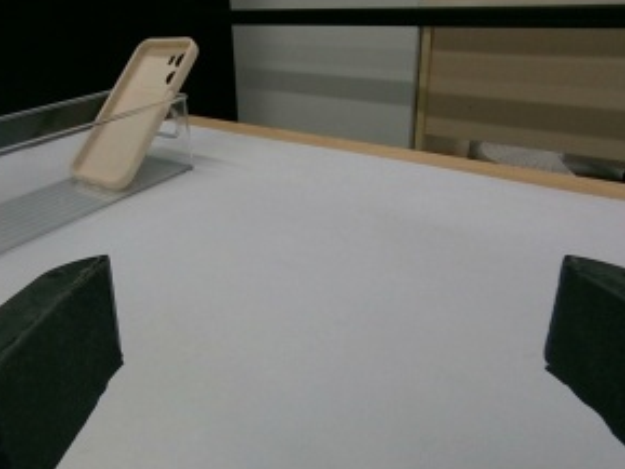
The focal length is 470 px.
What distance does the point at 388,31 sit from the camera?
4.816 feet

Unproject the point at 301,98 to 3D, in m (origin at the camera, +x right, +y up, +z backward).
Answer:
(-0.042, 0.500, -1.739)

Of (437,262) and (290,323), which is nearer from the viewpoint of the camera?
(290,323)

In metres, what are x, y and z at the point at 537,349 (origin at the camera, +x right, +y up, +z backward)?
(0.111, -0.057, -0.236)

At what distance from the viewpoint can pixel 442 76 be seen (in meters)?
1.469

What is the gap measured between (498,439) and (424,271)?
0.126 m

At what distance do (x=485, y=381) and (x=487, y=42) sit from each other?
1.357m

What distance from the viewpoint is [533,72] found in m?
1.329

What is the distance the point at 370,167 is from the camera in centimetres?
46.9

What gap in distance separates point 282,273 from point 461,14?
0.983 metres

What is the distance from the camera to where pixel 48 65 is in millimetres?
1084

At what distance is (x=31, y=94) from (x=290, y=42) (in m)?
0.904

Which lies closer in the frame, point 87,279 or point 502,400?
point 87,279

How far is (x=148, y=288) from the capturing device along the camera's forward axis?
29.1 cm

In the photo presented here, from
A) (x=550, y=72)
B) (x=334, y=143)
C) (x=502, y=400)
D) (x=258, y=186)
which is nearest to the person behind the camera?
(x=502, y=400)

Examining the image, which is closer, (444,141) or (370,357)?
(370,357)

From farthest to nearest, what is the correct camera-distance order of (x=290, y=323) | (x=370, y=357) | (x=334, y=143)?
(x=334, y=143) → (x=290, y=323) → (x=370, y=357)

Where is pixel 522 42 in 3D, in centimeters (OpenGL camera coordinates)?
(56.7, 52.2, -131.0)

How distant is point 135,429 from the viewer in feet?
0.646

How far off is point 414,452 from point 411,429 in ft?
0.036

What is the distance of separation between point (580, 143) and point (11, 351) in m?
1.538

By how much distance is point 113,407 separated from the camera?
20.8 centimetres

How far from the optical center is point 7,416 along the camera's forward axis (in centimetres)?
5.9
